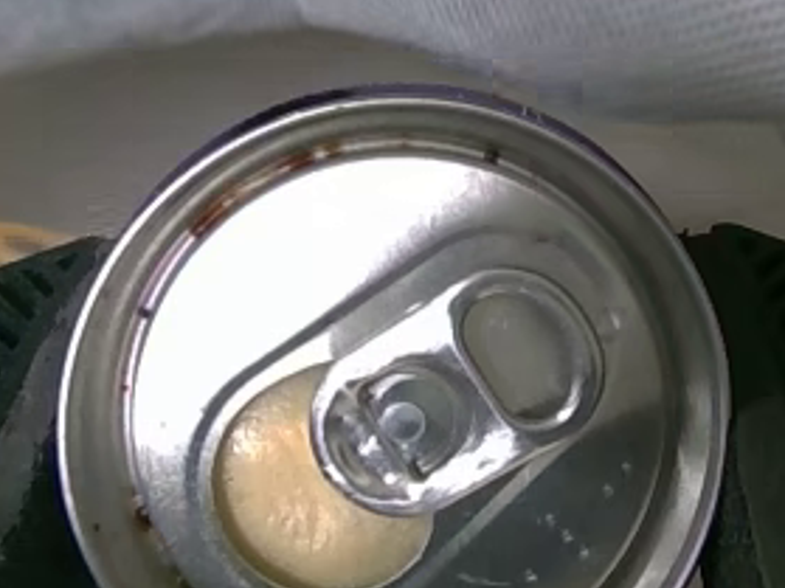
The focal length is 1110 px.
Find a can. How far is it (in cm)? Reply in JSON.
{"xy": [395, 384], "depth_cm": 9.1}
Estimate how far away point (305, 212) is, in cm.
9.4
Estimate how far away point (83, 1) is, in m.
0.142
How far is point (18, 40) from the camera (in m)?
0.146
